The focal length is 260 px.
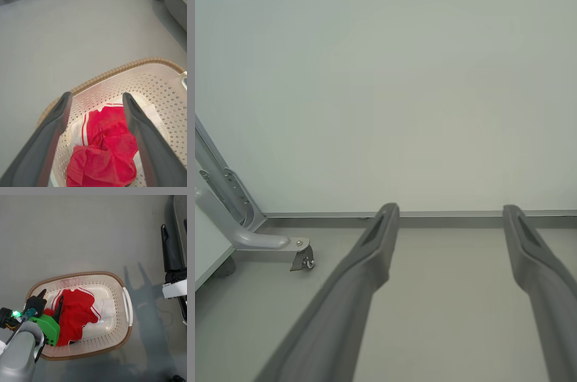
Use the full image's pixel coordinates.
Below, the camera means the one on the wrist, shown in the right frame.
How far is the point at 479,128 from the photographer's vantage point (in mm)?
531

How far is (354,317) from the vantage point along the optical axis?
0.07 m

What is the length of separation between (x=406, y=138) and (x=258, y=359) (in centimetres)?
57.3

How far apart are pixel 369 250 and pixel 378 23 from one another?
0.52 meters

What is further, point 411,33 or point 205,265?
point 205,265

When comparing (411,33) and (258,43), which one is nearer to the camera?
(411,33)

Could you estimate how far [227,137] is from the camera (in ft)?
2.58

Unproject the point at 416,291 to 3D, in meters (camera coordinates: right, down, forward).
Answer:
(0.072, 0.236, 0.598)

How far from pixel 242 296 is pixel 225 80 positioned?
0.54m

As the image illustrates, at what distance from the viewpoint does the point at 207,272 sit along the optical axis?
2.405ft

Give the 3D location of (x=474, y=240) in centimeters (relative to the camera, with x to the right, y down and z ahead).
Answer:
(24.3, 13.5, 67.8)

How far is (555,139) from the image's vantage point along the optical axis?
48.4cm

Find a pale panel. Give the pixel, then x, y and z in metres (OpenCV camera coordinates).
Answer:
(420, 106), at (0.074, -0.178, 0.551)

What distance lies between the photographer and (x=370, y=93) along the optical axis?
57.5 cm

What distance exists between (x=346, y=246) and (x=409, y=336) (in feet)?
1.20

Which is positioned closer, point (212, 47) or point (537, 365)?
point (537, 365)

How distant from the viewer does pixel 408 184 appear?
67.5 centimetres

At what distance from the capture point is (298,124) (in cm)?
68.0
